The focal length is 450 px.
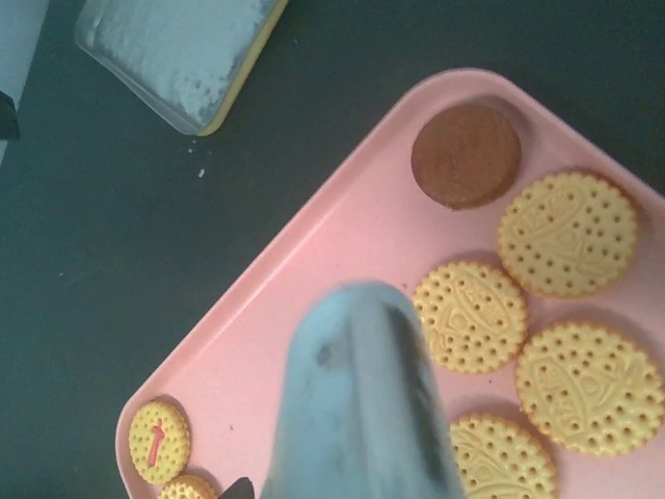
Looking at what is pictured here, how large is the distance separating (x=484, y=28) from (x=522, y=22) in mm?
16

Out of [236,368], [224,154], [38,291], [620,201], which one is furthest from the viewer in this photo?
[38,291]

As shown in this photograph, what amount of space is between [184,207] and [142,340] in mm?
94

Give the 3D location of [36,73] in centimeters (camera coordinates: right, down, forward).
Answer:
(-28.3, -16.8, 41.6)

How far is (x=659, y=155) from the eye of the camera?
6.77 inches

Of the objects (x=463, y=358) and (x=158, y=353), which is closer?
(x=463, y=358)

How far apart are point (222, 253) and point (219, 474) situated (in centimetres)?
12.7

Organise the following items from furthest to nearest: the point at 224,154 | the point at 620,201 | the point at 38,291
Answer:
the point at 38,291, the point at 224,154, the point at 620,201

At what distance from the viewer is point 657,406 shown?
153mm

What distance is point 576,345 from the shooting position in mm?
166

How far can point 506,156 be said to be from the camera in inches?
7.15

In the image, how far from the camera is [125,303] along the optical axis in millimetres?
310

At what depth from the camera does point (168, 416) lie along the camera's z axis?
0.26 m

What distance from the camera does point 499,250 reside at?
0.18m

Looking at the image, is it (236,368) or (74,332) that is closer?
(236,368)

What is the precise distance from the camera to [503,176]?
18.1cm

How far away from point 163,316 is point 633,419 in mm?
252

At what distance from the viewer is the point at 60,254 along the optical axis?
1.169ft

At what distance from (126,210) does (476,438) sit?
272 millimetres

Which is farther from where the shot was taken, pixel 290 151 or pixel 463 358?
pixel 290 151

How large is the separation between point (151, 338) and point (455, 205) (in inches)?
8.40

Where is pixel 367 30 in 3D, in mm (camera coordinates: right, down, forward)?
(18, -117, 241)

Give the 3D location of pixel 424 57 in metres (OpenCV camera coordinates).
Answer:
(0.045, -0.095, 0.223)
